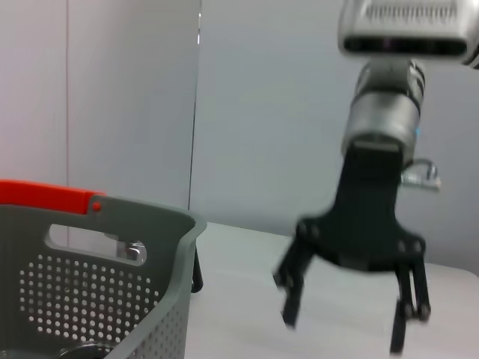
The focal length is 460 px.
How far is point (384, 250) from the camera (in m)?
0.353
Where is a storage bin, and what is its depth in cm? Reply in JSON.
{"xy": [113, 300], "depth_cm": 45.0}
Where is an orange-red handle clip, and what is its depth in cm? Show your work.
Pixel: (49, 195)
Endpoints: (49, 209), (52, 185)
Size in pixels = sqrt((52 - 49)^2 + (209 - 185)^2) = 24 px
True size: about 2.4 cm
Distance = focal length * true size / size in pixels = 460 * 2.4 / 24 = 46.0 cm
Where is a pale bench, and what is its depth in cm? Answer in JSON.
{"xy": [239, 300], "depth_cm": 64.1}
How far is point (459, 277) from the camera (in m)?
0.785
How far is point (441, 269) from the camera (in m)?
0.809
